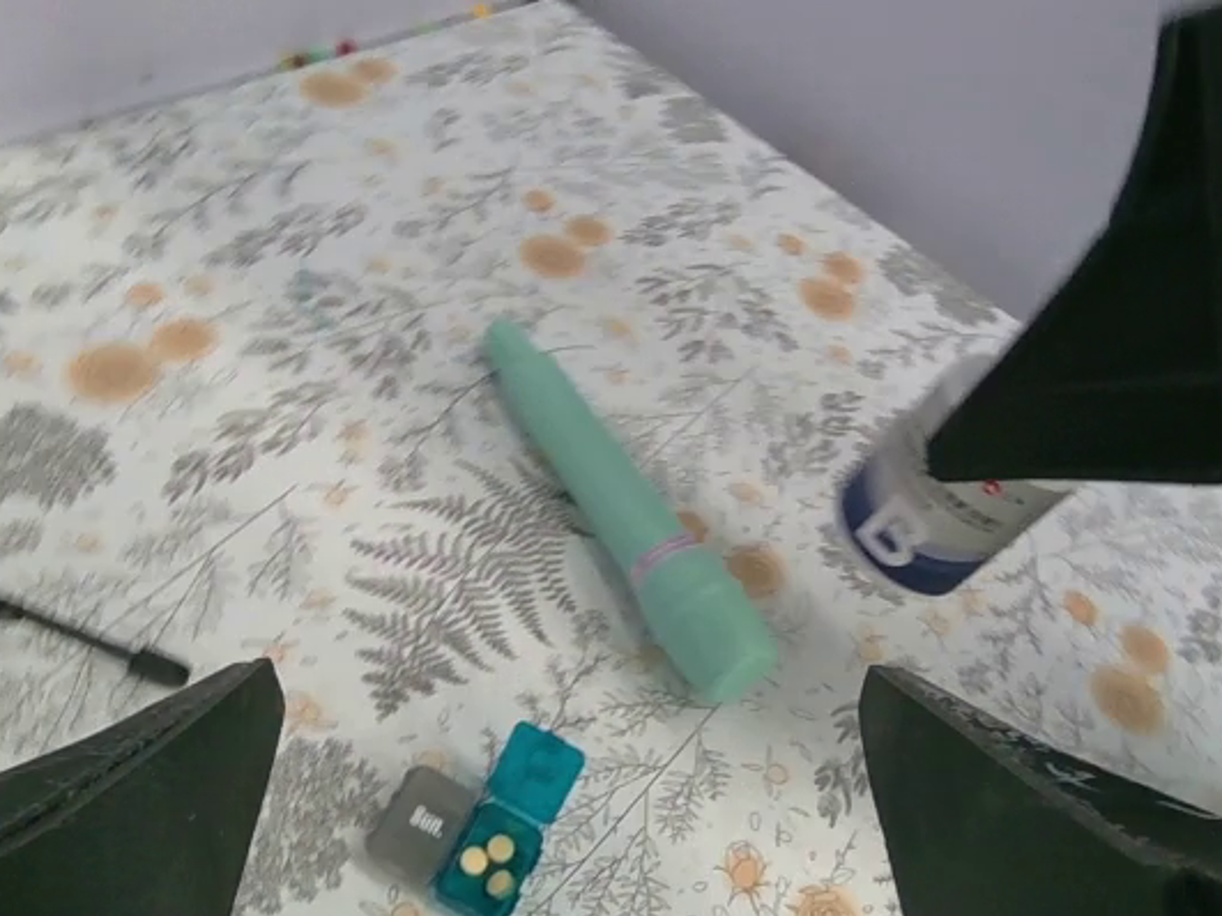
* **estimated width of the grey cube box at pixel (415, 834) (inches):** 1.1
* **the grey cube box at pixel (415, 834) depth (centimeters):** 35.7
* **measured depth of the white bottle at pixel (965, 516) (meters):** 0.312
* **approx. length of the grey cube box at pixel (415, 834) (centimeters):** 4.0
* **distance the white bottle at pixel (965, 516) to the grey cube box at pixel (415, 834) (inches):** 8.6
